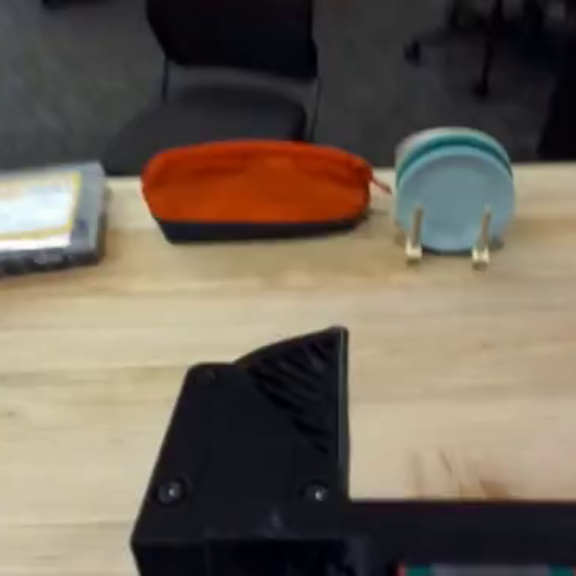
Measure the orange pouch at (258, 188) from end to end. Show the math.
Actual size ~ 23.3 cm
Edges: (143, 192), (368, 186)
Apparent size = sqrt((368 - 143)**2 + (192 - 186)**2) = 225 px
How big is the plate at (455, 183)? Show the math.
Actual size ~ 11.2 cm
Edges: (397, 198), (514, 198)
Apparent size = 514 - 397 = 117 px
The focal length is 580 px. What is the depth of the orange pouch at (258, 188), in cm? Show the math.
Distance from the camera = focal length * actual size / apparent size = 580 * 23.3 / 225 = 60.1 cm
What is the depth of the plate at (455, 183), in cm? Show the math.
Distance from the camera = focal length * actual size / apparent size = 580 * 11.2 / 117 = 55.5 cm
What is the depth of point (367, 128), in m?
2.20
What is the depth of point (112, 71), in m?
2.59
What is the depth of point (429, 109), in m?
2.27
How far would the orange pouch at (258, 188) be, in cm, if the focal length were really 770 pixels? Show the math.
Distance from the camera = focal length * actual size / apparent size = 770 * 23.3 / 225 = 79.7 cm
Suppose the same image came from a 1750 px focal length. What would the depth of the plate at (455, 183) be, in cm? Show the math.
Distance from the camera = focal length * actual size / apparent size = 1750 * 11.2 / 117 = 167.5 cm
